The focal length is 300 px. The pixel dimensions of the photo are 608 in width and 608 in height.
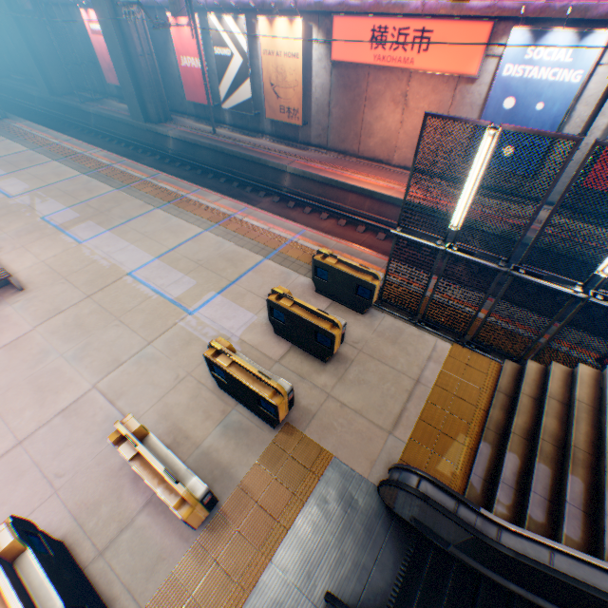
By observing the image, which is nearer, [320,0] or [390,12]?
[390,12]

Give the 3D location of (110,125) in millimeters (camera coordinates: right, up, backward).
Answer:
(-15223, 14026, -23938)

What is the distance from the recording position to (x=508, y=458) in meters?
5.46

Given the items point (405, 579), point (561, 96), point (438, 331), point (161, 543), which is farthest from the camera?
point (561, 96)

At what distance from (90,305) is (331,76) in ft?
49.1

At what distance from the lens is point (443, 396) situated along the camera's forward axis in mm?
6871

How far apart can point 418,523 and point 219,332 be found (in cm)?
595

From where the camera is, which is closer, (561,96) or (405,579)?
(405,579)

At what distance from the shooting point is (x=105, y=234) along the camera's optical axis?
11523mm

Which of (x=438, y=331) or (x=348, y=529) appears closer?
(x=348, y=529)

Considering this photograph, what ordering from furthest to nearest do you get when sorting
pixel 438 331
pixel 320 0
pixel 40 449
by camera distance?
pixel 320 0 > pixel 438 331 > pixel 40 449

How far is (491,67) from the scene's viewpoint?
37.9ft

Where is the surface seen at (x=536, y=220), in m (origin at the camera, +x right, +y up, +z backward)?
(9.44, 3.38, -12.36)

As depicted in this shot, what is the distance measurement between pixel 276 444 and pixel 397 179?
1386 centimetres

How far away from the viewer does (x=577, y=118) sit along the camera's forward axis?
11.0 m

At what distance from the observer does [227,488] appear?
18.3ft

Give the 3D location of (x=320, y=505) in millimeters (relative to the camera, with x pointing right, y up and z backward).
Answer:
(295, -3577, -5387)

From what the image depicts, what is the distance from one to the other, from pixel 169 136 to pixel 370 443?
22.9 meters

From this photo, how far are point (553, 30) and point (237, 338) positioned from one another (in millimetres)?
13816

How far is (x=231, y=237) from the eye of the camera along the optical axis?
11469 millimetres

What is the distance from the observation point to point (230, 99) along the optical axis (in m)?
18.5

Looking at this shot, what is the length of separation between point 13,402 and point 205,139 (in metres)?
17.9

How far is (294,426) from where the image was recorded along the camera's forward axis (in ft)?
21.0
